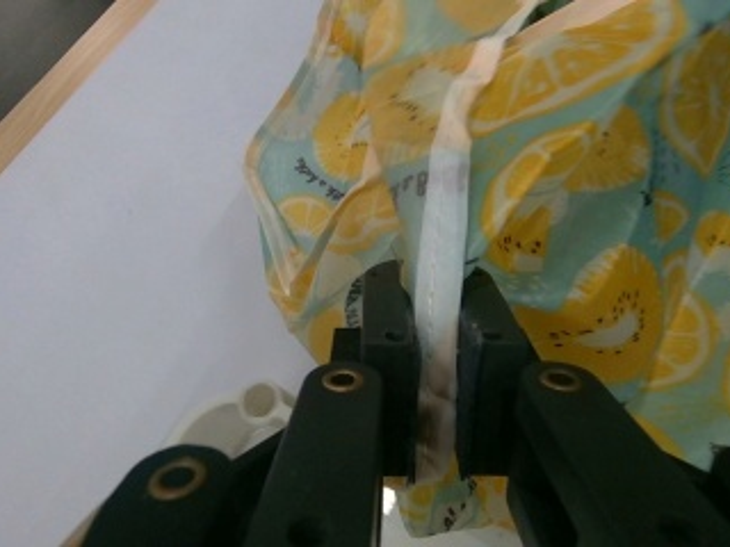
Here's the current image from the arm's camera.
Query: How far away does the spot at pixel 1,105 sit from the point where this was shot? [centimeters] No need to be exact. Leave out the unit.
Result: 135
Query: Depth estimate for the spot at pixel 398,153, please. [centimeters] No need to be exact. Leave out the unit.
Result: 11
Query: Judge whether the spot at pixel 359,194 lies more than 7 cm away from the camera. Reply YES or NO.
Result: YES
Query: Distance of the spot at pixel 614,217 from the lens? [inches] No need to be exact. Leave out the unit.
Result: 5
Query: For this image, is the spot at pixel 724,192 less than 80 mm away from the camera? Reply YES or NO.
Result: NO
